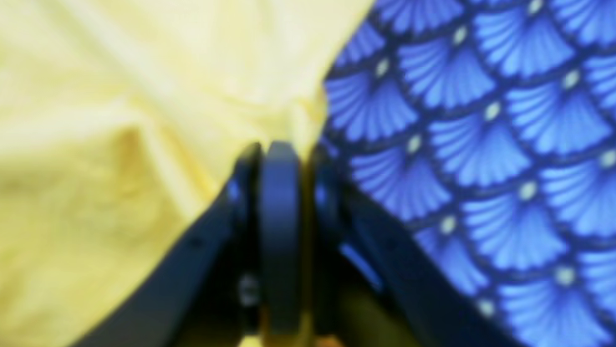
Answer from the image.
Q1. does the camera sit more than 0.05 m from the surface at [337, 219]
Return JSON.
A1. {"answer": true}

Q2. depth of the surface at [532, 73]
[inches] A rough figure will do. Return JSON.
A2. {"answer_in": 6}

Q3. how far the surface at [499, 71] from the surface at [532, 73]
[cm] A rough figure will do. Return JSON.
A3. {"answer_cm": 1}

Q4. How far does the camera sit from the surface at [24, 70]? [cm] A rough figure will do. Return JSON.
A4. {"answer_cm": 16}

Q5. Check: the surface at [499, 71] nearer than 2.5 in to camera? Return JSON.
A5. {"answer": false}

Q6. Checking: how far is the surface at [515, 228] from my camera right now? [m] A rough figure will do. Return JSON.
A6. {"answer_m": 0.14}

